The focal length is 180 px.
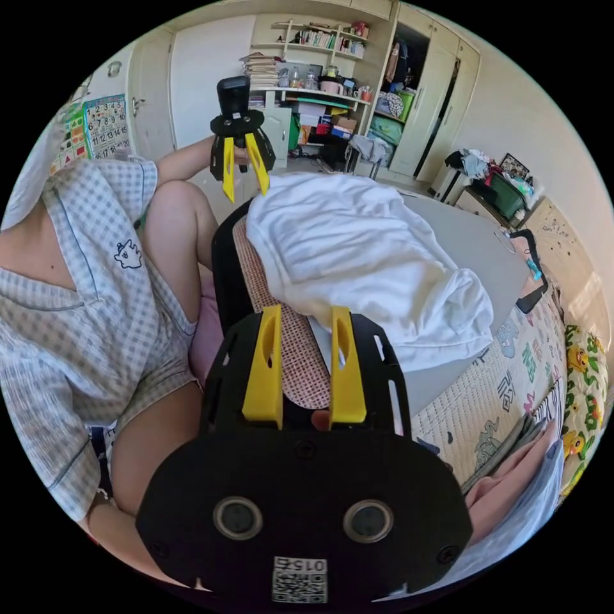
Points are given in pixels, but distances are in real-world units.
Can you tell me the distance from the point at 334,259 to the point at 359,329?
0.619ft

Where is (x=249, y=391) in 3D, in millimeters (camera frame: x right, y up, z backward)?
(-23, -33, -67)

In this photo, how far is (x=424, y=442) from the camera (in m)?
0.167

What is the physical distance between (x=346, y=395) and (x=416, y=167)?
10.821 ft

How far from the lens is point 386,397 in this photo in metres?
0.064

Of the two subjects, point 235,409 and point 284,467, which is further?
point 235,409

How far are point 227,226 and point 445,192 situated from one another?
2.606m

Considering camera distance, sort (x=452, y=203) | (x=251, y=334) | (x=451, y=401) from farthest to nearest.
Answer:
1. (x=452, y=203)
2. (x=451, y=401)
3. (x=251, y=334)

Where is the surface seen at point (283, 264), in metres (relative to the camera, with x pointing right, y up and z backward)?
(-0.032, 0.070, -0.263)

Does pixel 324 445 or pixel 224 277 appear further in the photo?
pixel 224 277

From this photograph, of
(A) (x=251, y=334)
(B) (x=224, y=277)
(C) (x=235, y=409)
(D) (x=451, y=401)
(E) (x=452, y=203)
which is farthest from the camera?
(E) (x=452, y=203)

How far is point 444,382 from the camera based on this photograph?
207 mm

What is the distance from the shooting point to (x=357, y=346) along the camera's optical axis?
8.6cm

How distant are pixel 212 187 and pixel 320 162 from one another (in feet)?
4.952

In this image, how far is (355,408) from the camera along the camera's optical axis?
0.199ft

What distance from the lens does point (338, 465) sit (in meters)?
0.040

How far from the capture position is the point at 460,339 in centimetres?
22.6

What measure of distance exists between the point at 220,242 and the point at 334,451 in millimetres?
378

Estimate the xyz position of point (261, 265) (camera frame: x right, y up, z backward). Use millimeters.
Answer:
(-70, 73, -281)

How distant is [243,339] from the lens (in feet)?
0.294

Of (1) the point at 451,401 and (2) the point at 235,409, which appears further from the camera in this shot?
(1) the point at 451,401

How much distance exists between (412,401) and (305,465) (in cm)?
22.2

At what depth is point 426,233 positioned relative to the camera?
350 mm
